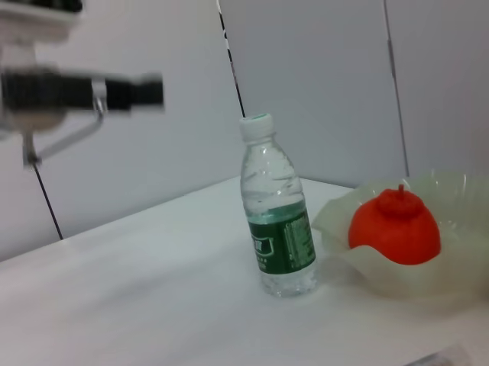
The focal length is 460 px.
Which side of the image would the bottle move toward on its way to the fruit plate at pixel 455,197, the left or the right? -> right
Is the bottle skinnier than 7.7 cm? -> yes
